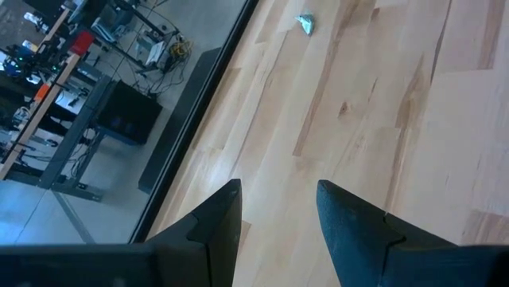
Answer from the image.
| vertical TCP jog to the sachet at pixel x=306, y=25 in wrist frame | Up by 95 millimetres. |
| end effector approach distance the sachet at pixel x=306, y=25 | 340 millimetres. |
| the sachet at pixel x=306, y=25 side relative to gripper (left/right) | Right. |
